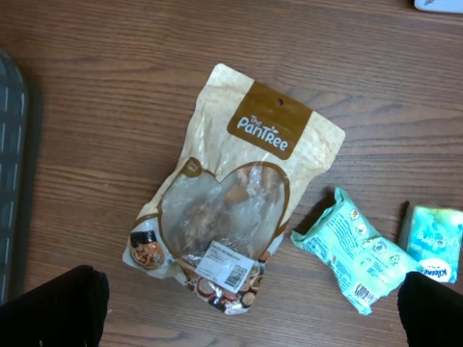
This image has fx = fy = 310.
**When the teal packet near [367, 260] is moved to the tan Pantree snack bag near [262, 144], is the motion up or down in the image?**
up

**In what sideways direction, relative to this photo, does the teal packet have to be moved to line up with the gripper?**
left

**Is the teal packet to the left or right of the tan Pantree snack bag near [262, 144] in the image?**
right

**Hey, if I nudge the gripper 100 millimeters forward, are the fingertips going to end up past the tan Pantree snack bag near [262, 144]?**
no

